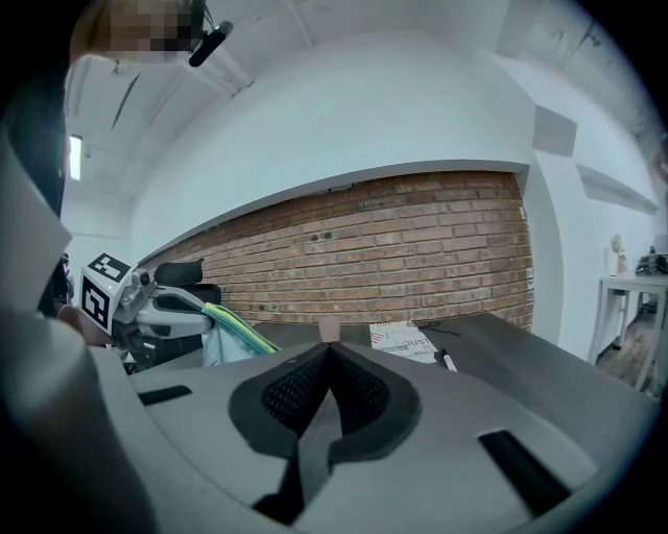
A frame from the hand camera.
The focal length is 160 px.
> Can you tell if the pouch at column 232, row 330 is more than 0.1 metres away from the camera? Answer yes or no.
yes
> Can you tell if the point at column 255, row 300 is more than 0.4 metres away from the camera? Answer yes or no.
yes
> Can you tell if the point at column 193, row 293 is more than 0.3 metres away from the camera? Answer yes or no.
yes
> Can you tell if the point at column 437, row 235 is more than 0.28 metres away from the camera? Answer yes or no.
yes
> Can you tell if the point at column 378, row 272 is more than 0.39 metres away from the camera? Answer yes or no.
yes
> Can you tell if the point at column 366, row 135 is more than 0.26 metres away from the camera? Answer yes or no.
yes
